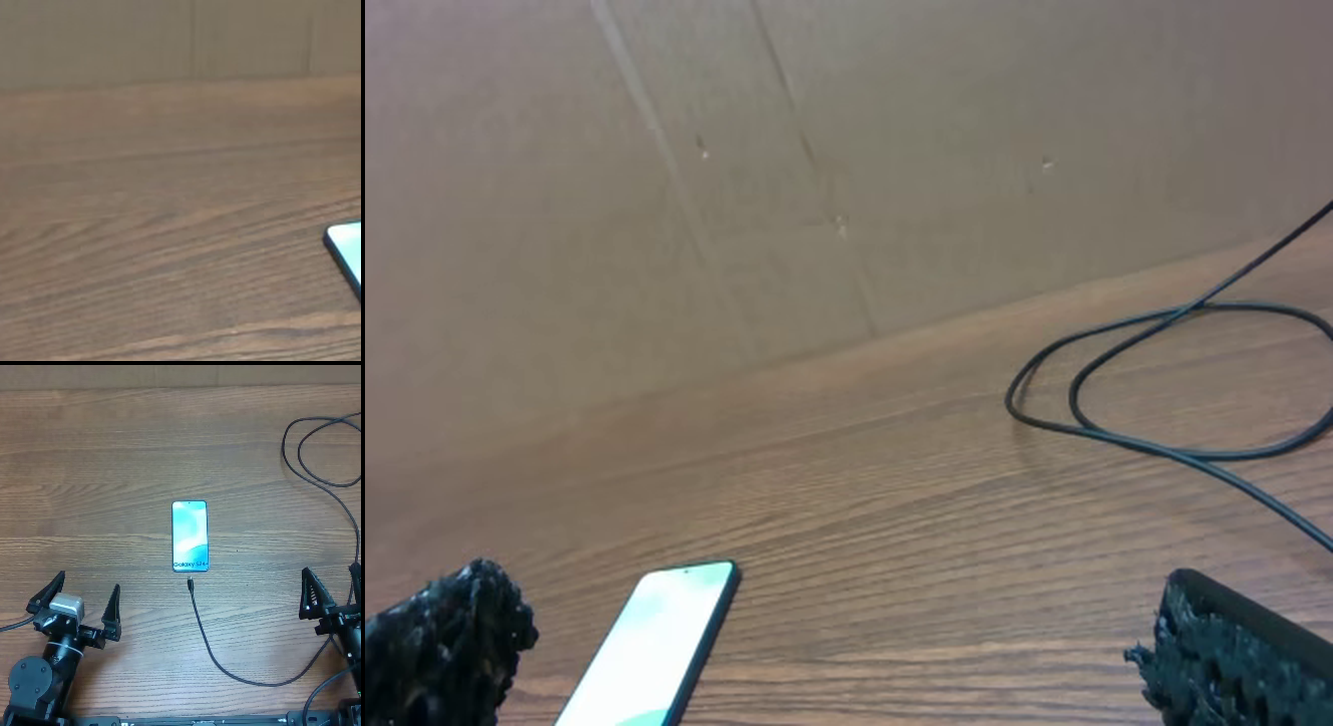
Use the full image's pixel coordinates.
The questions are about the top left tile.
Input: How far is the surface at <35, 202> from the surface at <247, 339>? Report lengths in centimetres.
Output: About 20.3 centimetres, straight-line.
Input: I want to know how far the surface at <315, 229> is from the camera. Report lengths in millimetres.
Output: Roughly 394 millimetres.
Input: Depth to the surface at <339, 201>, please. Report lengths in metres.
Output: Roughly 0.422 metres.
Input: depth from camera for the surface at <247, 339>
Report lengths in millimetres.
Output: 309 millimetres.
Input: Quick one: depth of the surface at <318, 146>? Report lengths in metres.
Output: The depth is 0.499 metres.
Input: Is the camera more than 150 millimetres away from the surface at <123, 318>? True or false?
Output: True
